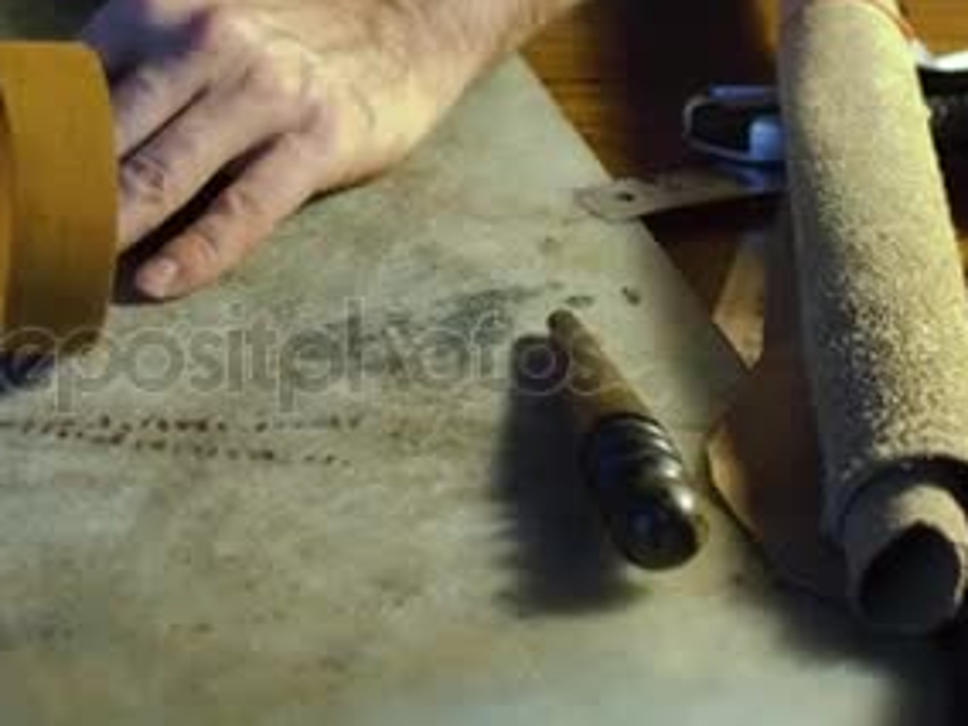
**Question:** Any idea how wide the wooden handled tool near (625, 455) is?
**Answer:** About 0.03 m across.

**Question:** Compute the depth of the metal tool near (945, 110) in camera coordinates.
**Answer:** Roughly 1.48 m.

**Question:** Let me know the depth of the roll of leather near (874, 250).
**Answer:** It's about 1.32 m away.

